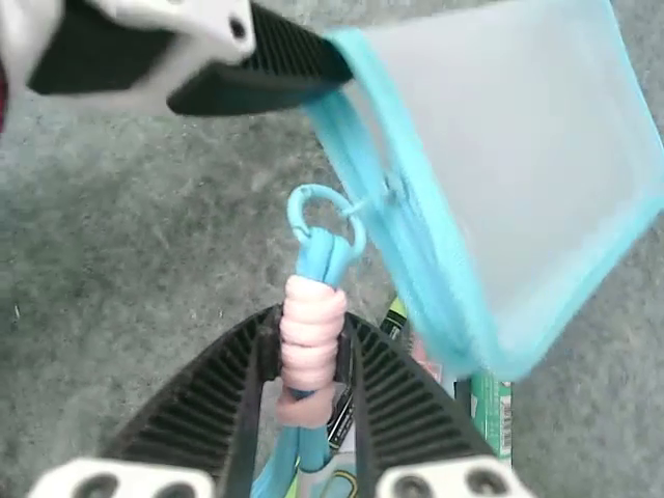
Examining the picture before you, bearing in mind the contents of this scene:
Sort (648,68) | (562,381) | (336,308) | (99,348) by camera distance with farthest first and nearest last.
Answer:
(648,68)
(562,381)
(99,348)
(336,308)

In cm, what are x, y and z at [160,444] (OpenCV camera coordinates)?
(-3.2, 3.4, 8.3)

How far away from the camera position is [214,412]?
92 millimetres

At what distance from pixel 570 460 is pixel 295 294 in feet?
0.685

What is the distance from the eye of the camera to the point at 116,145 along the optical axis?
0.227m

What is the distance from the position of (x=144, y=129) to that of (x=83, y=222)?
53mm

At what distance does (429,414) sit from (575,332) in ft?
0.661

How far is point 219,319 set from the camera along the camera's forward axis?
22.8 centimetres

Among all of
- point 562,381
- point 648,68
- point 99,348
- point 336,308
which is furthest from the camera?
point 648,68

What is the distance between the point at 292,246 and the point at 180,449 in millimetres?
159

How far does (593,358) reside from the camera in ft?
0.855

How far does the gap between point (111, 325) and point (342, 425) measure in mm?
119

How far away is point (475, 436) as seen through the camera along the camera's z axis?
3.41 inches

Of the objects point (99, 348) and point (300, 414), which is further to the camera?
point (99, 348)

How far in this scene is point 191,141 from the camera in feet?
0.765

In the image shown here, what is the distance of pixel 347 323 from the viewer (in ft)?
0.425

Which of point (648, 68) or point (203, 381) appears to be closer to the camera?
point (203, 381)

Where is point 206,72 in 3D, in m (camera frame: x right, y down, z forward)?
(-0.035, -0.045, 0.120)

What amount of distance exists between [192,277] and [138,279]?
25mm

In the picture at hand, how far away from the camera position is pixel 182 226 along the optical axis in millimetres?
229

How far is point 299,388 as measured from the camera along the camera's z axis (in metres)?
0.126

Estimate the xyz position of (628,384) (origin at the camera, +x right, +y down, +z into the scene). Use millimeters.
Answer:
(160, 75, 262)

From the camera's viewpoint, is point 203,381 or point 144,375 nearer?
point 203,381
